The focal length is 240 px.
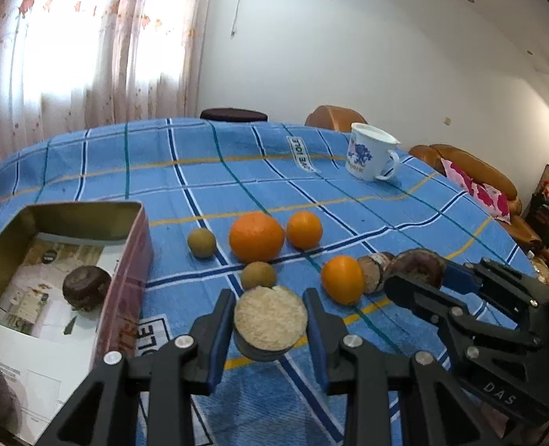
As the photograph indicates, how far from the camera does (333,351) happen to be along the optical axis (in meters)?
0.071

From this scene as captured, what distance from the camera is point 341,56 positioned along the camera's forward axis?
6.459 ft

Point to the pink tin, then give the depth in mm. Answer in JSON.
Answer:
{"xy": [133, 241], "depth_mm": 142}

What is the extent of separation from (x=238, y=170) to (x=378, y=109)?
246.6cm

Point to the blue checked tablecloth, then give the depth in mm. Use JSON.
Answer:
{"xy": [355, 186], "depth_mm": 410}

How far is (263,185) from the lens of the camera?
340mm

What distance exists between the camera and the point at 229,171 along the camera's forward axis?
36.1cm

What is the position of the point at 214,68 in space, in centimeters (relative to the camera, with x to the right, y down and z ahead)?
(-60.9, -161.7, 209.0)

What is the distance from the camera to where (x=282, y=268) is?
0.209 meters

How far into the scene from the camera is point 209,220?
0.810ft

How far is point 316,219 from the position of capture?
0.774ft

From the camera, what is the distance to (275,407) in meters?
0.106

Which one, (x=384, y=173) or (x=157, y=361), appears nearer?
(x=157, y=361)

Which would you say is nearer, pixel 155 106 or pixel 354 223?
pixel 354 223

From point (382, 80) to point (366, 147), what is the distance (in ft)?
7.657

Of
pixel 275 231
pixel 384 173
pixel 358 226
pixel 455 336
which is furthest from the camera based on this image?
pixel 384 173

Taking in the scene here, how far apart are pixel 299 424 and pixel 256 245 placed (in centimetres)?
13.5

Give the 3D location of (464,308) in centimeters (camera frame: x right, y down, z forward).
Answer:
(10.0, 4.3, 9.2)
